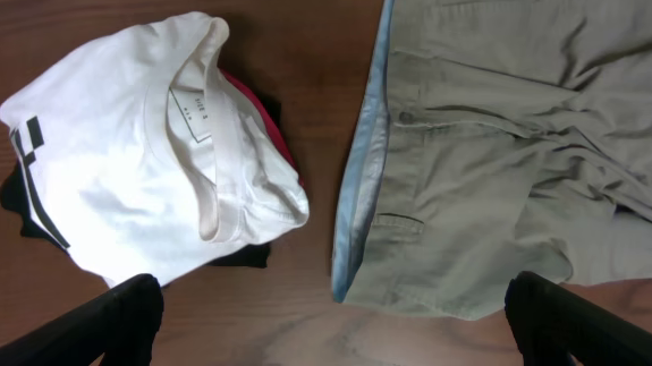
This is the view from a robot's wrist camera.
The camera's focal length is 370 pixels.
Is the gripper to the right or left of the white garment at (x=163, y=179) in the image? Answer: right
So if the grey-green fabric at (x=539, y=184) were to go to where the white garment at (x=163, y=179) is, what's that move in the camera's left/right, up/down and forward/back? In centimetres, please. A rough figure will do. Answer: left by 36cm, up by 1cm, back by 13cm
